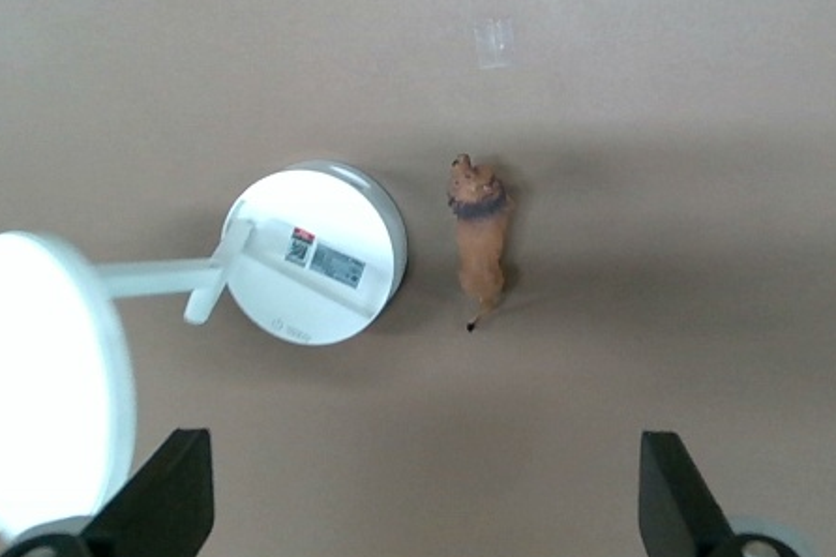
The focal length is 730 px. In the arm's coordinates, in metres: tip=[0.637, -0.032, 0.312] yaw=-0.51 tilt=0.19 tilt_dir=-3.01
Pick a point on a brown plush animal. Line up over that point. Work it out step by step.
Brown plush animal: at (478, 201)
Where the gripper would land: (531, 171)
Error right in the image ≈ -0.023 m
Error up in the image ≈ -0.002 m
Image right, in the arm's axes = (cos(yaw), sin(yaw)) = (cos(-0.51), sin(-0.51)) = (0.873, -0.488)
Image up, in the arm's axes = (-sin(yaw), cos(yaw)) = (0.488, 0.873)
Move = error right * image right + error up * image up = -0.023 * (0.873, -0.488) + (-0.002) * (0.488, 0.873) = (-0.021, 0.009) m
Goal = tip + move = (0.637, -0.032) + (-0.021, 0.009) = (0.616, -0.023) m
Length of the move = sqrt((-0.021)^2 + 0.009^2) = 0.023 m
Already lined up (within 0.02 m)? 0.023 >= 0.02, so no
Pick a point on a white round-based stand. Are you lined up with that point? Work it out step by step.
White round-based stand: at (32, 362)
Where the gripper would land: (531, 171)
Error right in the image ≈ -0.165 m
Error up in the image ≈ -0.024 m
Image right, in the arm's axes = (cos(yaw), sin(yaw)) = (cos(-0.51), sin(-0.51)) = (0.873, -0.488)
Image up, in the arm's axes = (-sin(yaw), cos(yaw)) = (0.488, 0.873)
Move = error right * image right + error up * image up = -0.165 * (0.873, -0.488) + (-0.024) * (0.488, 0.873) = (-0.156, 0.060) m
Goal = tip + move = (0.637, -0.032) + (-0.156, 0.060) = (0.481, 0.028) m
Length of the move = sqrt((-0.156)^2 + 0.060^2) = 0.167 m
Lined up (within 0.02 m)? 0.167 >= 0.02, so no
